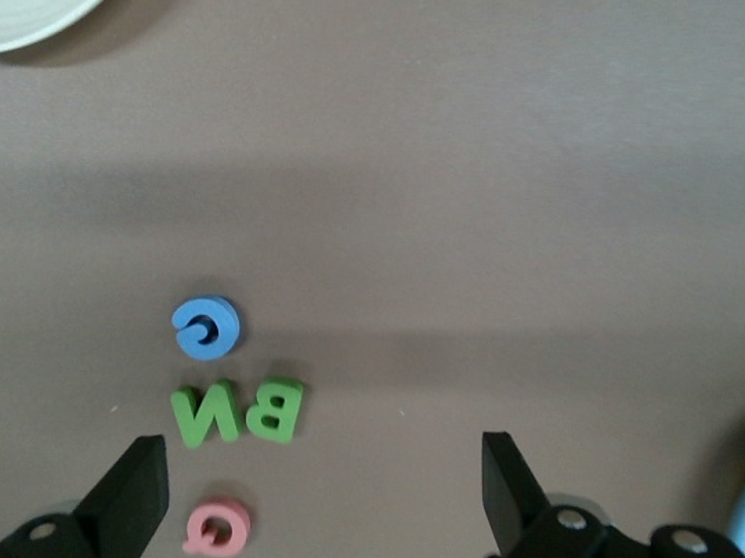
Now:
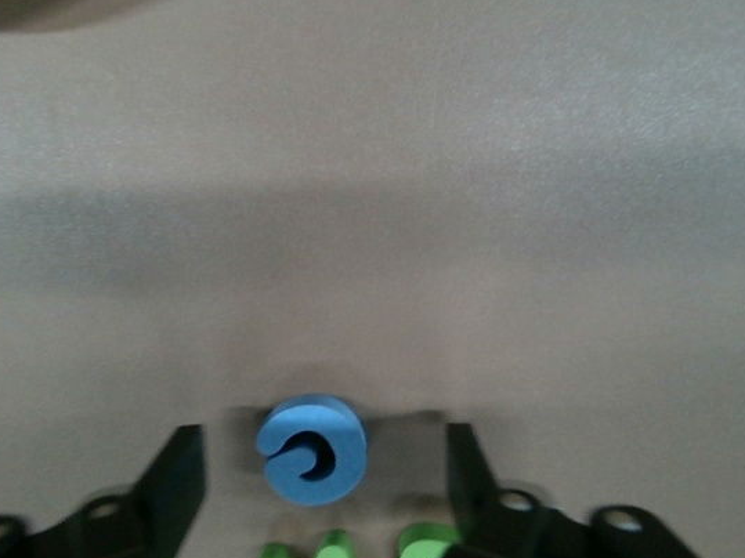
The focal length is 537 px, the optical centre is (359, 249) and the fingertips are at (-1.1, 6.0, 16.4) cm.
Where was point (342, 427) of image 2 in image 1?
[222, 313]
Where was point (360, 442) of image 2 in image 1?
[233, 322]
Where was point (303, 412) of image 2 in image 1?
[199, 303]
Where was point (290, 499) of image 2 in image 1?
[192, 355]
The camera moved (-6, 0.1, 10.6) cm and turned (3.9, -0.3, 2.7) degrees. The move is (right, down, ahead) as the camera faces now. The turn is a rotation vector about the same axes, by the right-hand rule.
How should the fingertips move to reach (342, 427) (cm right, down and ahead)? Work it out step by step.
Same point in image 1: (222, 313)
Lens distortion: small
With the camera's turn undone = (222, 313) rotated by (-3.9, 0.3, -2.7) degrees = (228, 357)
Shift in x = 228 - 342 = -114 px
Pixels from centre = 228 - 359 = -131 px
Depth = (focal length × move right - pixels from centre × move ahead) / shift = (537 × (-6) - (-131) × 10.6) / (-114) = (-3222 - (-1388.6)) / (-114) = -1833.4 / (-114) = 16.1 cm
Right of the camera = (x - centre x) × depth / focal length = (342 - 359) × 16.1 / 537 = -0.5 cm
Down from the camera = (y - centre y) × depth / focal length = (427 - 249) × 16.1 / 537 = 5.3 cm
From the fingertips = (right, down, depth) - fingertips = (-0.5, 5.3, 16.1) - (-1.1, 6.0, 16.4) = (0.6, -0.7, -0.3) cm
Is that point where the fingertips would close? yes
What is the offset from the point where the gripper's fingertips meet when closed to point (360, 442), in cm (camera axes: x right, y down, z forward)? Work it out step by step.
Same point in image 1: (233, 322)
Lens distortion: small
With the camera's turn undone = (233, 322) rotated by (-3.9, 0.3, -2.7) degrees = (239, 365)
Shift in x = 239 - 360 = -121 px
Pixels from centre = 239 - 359 = -120 px
Depth = (focal length × move right - pixels from centre × move ahead) / shift = (537 × (-6) - (-120) × 10.6) / (-121) = (-3222 - (-1272)) / (-121) = -1950 / (-121) = 16.1 cm
Right of the camera = (x - centre x) × depth / focal length = (360 - 359) × 16.1 / 537 = 0.0 cm
Down from the camera = (y - centre y) × depth / focal length = (442 - 249) × 16.1 / 537 = 5.8 cm
From the fingertips = (right, down, depth) - fingertips = (0.0, 5.8, 16.1) - (-1.1, 6.0, 16.4) = (1.1, -0.2, -0.3) cm
Is that point where the fingertips would close? yes
